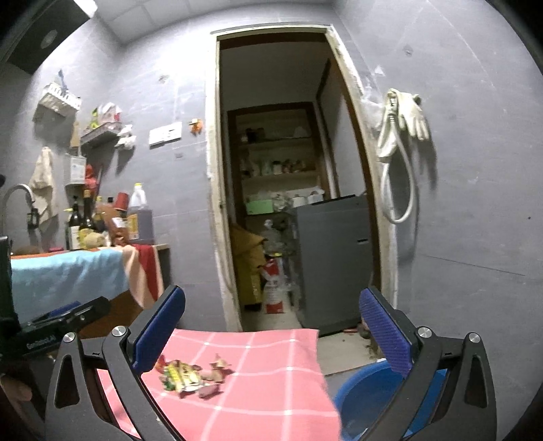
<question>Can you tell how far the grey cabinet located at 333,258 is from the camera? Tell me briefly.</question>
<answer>1176 mm or so.</answer>
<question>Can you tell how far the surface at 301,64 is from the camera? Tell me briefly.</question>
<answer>1402 mm or so.</answer>
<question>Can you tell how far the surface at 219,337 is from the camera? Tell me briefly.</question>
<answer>478 mm or so.</answer>
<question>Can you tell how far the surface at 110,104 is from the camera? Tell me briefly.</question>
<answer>771 mm or so.</answer>
